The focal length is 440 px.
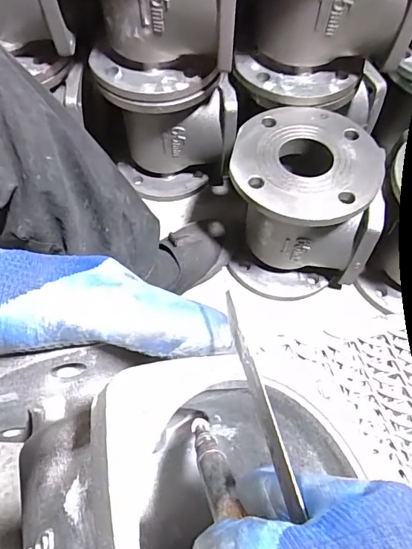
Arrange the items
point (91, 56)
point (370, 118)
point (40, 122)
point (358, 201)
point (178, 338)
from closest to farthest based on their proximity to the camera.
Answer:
point (178, 338) → point (40, 122) → point (358, 201) → point (91, 56) → point (370, 118)

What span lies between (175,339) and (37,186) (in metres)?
0.20

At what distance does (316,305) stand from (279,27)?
36.3 cm

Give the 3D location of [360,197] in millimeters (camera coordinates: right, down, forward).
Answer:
(170, -85, 481)

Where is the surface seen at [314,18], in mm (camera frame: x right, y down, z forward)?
(121, -286, 488)

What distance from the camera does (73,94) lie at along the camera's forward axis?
587 mm

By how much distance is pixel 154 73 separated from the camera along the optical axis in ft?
1.84

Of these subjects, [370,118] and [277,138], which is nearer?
[277,138]

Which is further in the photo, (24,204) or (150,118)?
(150,118)

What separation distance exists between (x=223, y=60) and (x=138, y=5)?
108mm

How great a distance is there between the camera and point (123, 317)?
0.623 ft

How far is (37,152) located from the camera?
12.76 inches

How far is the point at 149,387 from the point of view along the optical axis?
177mm

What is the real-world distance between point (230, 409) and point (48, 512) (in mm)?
107

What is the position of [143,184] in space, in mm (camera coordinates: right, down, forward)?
(-104, -151, 730)

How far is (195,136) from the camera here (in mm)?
638

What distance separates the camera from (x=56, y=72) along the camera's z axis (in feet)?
1.91

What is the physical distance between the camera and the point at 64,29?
19.95 inches

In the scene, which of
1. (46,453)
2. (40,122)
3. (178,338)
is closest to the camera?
(178,338)

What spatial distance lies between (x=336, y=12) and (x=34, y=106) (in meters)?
0.35

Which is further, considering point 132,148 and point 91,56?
point 132,148

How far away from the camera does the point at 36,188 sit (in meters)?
0.33

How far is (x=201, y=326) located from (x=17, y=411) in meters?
0.13
